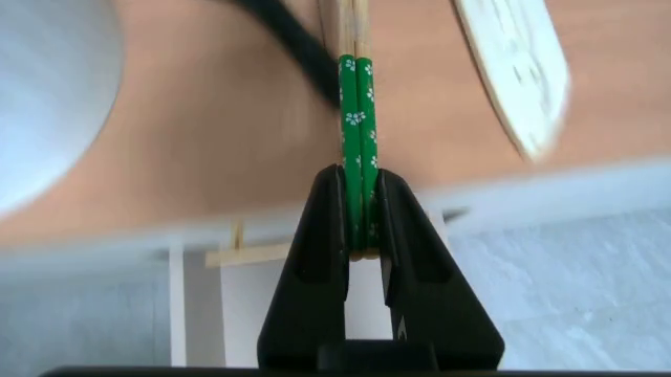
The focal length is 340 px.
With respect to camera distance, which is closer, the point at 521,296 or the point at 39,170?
the point at 39,170

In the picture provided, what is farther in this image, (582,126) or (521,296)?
(521,296)

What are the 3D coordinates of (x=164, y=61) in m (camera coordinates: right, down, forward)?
(-0.098, -0.073, 0.195)

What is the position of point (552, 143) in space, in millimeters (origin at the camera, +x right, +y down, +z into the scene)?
(119, -24, 187)

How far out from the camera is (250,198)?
0.579ft

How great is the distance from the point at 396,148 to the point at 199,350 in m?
0.394

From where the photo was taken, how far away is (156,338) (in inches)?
33.20

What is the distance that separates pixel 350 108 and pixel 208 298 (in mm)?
426

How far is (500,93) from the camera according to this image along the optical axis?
184mm

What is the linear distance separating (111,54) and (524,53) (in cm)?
22.7

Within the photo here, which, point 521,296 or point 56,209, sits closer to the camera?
point 56,209

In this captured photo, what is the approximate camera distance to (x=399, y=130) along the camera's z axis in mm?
187

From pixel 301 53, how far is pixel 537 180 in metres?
0.147

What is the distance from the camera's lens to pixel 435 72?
7.70 inches

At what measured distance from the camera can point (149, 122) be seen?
18.8cm

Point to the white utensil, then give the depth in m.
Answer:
[516, 72], 0.191 m

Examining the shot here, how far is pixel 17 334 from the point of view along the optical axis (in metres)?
0.863

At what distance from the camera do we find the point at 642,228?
898 mm
